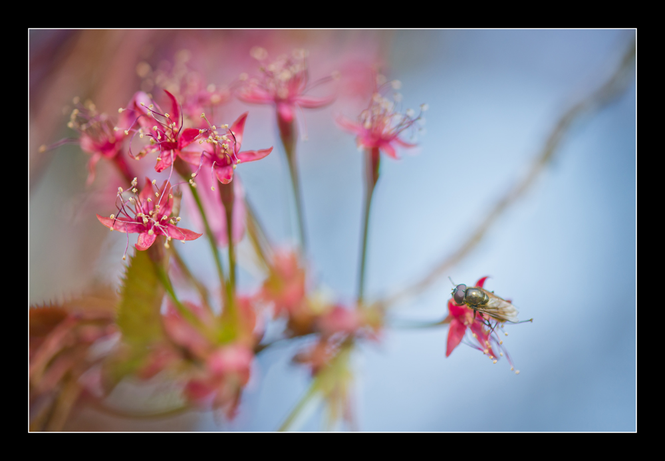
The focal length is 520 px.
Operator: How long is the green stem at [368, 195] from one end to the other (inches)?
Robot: 0.8
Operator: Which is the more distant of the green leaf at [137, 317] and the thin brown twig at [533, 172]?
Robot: thin brown twig
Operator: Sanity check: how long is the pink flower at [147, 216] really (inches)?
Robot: 0.5
